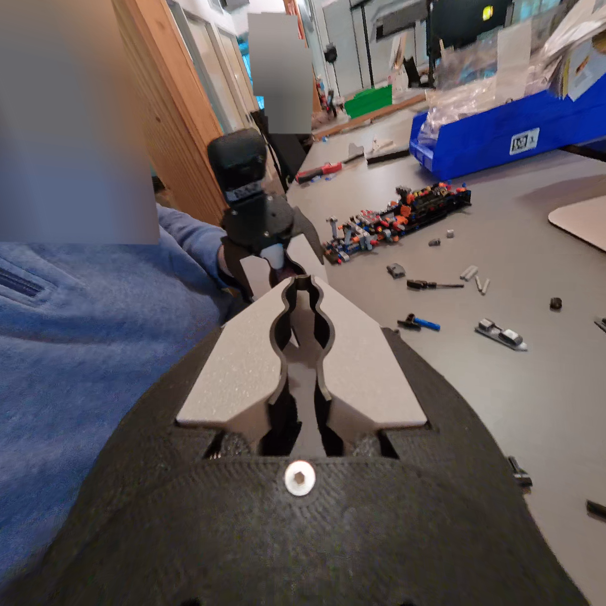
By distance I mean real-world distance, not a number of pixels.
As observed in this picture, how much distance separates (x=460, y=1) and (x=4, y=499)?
27.075 feet

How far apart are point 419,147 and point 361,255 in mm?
364

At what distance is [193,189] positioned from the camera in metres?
0.736

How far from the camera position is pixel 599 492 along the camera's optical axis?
0.137 meters

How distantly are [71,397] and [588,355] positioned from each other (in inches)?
14.84

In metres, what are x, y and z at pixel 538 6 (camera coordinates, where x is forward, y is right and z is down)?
(4.858, 4.502, -5.666)

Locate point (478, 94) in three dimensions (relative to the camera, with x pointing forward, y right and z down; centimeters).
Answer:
(49.9, 34.3, -41.0)

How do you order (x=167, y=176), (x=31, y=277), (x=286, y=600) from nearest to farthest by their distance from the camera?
(x=286, y=600) < (x=31, y=277) < (x=167, y=176)

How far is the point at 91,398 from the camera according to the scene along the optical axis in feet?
0.619

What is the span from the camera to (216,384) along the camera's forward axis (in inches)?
2.85

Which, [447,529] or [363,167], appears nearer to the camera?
[447,529]

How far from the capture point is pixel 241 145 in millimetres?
188

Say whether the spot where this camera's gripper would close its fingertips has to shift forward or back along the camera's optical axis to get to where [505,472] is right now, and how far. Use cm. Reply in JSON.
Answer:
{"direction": "back", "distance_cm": 9.8}

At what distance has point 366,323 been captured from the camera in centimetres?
9.7

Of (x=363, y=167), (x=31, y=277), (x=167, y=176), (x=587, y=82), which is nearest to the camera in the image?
(x=31, y=277)

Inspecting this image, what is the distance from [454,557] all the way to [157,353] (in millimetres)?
255

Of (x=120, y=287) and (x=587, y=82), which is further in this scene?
(x=587, y=82)

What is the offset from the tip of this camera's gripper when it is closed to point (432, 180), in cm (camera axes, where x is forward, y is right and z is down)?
(38.6, 27.3, -24.5)

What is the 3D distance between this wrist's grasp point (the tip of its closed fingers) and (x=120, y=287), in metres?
0.185

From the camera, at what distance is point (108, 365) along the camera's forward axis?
202 mm

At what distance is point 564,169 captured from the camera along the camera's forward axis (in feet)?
1.308

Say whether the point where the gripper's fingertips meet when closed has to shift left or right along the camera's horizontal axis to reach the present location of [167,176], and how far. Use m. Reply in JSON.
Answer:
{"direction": "left", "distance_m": 0.383}

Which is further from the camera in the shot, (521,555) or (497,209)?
(497,209)

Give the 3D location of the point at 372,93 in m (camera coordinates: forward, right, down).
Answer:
(1.590, 0.437, -1.310)

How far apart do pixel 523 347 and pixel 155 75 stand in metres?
0.843

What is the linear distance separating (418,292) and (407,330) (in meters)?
0.062

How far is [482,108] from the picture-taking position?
48.1 cm
